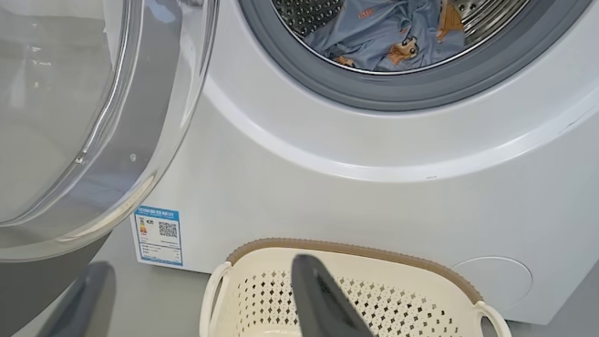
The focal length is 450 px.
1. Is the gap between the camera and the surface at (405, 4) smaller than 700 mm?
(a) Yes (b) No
a
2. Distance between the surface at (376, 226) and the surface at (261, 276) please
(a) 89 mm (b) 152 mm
b
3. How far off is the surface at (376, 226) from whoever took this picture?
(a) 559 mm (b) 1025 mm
a
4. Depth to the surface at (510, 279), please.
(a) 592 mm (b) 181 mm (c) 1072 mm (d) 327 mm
a
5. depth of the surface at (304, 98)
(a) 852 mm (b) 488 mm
b
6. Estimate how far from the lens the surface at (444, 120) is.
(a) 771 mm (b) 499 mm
b
